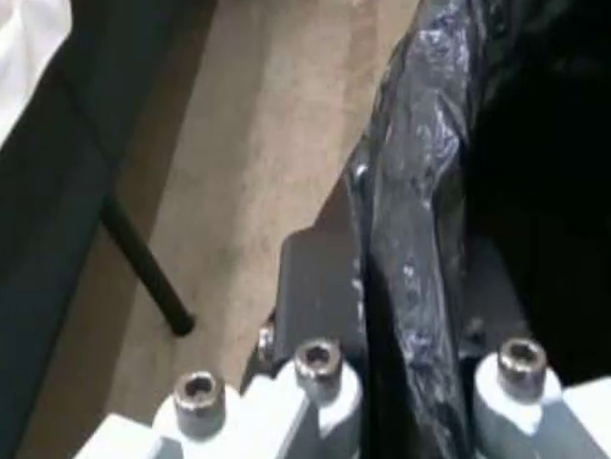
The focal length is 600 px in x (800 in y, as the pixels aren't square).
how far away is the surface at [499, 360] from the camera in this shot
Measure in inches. ~3.4 inches
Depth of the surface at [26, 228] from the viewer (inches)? ~19.2 inches
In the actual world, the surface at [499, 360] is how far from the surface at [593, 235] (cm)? ~14.8 centimeters
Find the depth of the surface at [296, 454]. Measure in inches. ~3.1 inches
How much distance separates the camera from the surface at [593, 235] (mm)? ~213 millimeters
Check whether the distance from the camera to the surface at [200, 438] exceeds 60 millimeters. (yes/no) yes
